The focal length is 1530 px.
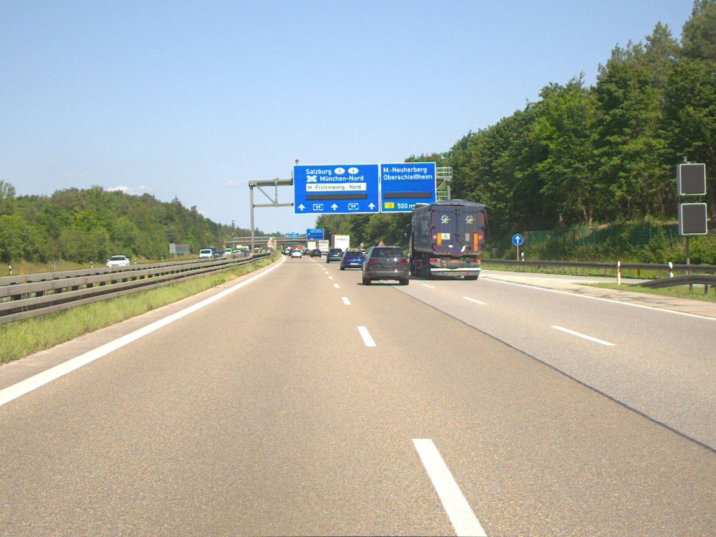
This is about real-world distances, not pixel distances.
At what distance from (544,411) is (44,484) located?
5695 mm

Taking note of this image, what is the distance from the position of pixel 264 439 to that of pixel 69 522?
3622mm

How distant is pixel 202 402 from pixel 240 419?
1458 millimetres

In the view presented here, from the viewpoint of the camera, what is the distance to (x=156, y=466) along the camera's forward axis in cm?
1049

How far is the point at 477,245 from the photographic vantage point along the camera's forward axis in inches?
2829

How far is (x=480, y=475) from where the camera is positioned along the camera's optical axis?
33.5 feet

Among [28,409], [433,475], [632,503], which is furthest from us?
[28,409]

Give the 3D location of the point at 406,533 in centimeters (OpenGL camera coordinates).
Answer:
(26, -139, -812)

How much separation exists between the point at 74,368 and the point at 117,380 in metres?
1.59

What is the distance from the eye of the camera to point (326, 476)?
33.3ft

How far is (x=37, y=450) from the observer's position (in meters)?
11.4

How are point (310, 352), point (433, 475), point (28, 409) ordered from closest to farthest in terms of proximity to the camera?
point (433, 475), point (28, 409), point (310, 352)

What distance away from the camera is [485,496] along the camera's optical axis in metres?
9.36

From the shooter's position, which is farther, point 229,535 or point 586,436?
point 586,436

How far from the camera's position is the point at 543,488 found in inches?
381

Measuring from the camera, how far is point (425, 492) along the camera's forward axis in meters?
9.48

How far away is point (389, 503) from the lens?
9.05 m

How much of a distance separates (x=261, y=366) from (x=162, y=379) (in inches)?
85.1

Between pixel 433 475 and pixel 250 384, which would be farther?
pixel 250 384

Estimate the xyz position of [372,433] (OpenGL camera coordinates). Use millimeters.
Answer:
(121, -1330, -12420)

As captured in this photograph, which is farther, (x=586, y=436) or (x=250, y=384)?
(x=250, y=384)

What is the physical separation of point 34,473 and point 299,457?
6.37ft

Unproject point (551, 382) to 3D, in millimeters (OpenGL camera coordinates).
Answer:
(2155, -1264, -17103)
